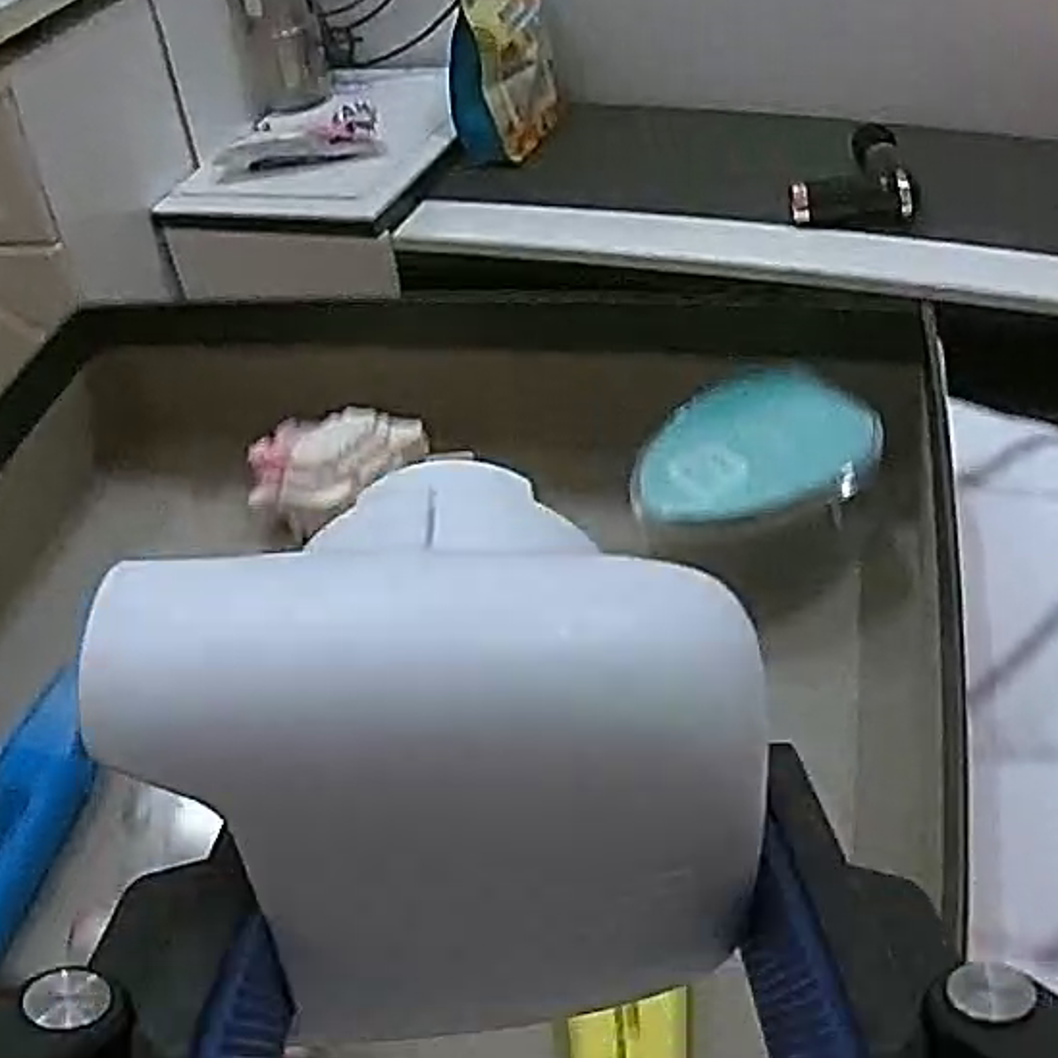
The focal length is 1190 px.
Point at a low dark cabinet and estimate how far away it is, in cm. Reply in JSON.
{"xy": [1026, 220], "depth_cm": 106.2}
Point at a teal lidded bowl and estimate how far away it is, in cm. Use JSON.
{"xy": [756, 461], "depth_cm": 30.2}
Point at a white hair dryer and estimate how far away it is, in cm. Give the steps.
Position in the image: (438, 779)
Edges: (231, 830), (759, 654)
Size in pixels = sqrt((759 - 231)^2 + (830 - 654)^2) = 557 px
Real size ≈ 4.6 cm
Distance = focal length * real size / size in pixels = 1190 * 4.6 / 557 = 9.8 cm
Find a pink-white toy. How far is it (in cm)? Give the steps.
Position in the image: (332, 461)
Edges: (251, 509), (394, 415)
Size in pixels = sqrt((394 - 251)^2 + (509 - 415)^2) = 171 px
Real size ≈ 5.3 cm
Distance = focal length * real size / size in pixels = 1190 * 5.3 / 171 = 36.9 cm
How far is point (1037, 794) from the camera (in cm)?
25.1
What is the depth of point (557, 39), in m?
1.379
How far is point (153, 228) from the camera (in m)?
1.289
